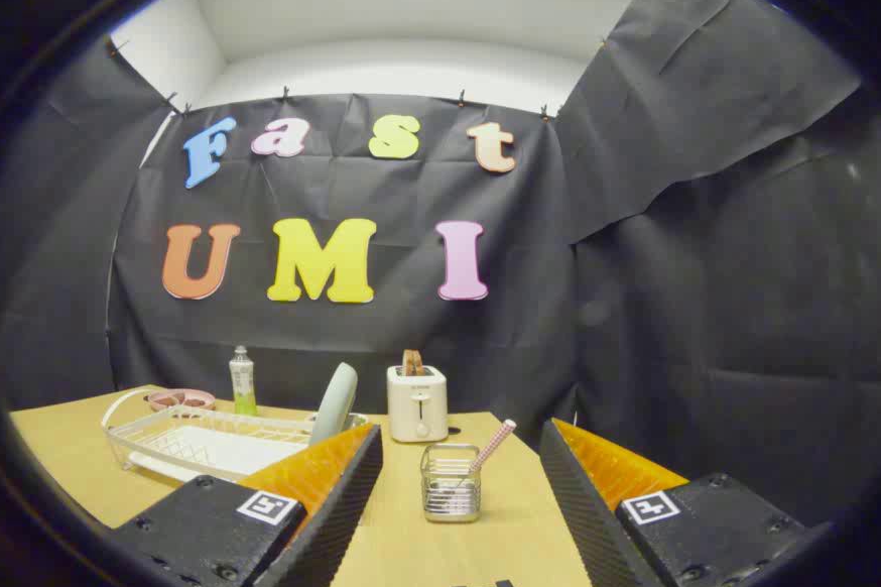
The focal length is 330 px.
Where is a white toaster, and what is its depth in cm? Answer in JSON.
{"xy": [416, 402], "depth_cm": 62.2}
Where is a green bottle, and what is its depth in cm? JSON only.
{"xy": [242, 382], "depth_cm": 60.9}
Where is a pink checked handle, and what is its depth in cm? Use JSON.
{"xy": [492, 445], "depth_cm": 33.3}
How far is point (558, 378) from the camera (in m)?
1.09
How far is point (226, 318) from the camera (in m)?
0.83
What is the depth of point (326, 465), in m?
0.10
